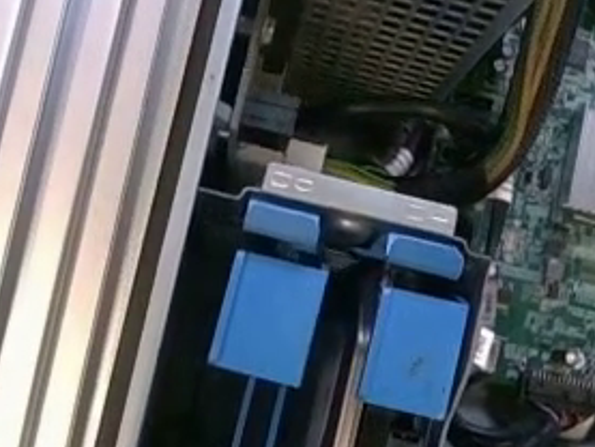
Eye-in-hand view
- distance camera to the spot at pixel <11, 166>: 33.9 centimetres
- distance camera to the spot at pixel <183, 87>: 17.6 centimetres
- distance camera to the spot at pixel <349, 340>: 19.8 centimetres
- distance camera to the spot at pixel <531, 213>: 33.0 centimetres
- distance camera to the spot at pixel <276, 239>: 18.8 centimetres
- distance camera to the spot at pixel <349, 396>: 18.9 centimetres
